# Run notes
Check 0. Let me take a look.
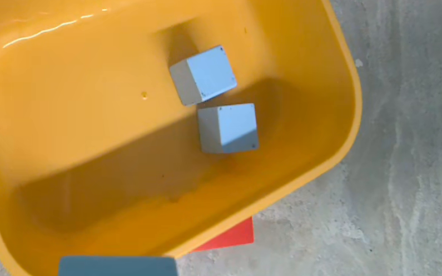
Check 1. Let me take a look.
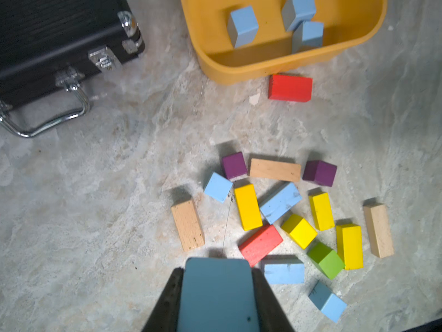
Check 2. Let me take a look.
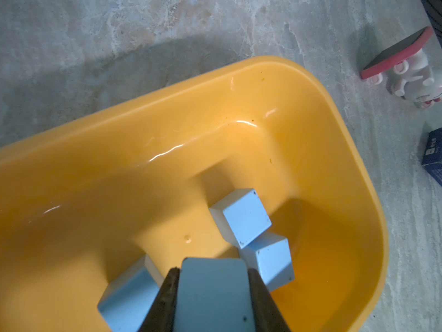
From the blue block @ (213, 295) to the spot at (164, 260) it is 82 millimeters.
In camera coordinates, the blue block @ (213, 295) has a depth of 71 millimeters.
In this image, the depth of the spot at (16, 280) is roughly 107 millimeters.
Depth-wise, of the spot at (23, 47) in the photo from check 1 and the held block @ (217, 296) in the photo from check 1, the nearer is the held block @ (217, 296) in the photo from check 1.
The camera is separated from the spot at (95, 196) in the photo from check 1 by 259 millimeters.
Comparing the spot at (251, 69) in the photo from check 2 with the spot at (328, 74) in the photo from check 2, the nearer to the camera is the spot at (251, 69) in the photo from check 2.
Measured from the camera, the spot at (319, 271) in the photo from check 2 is 153 millimeters away.
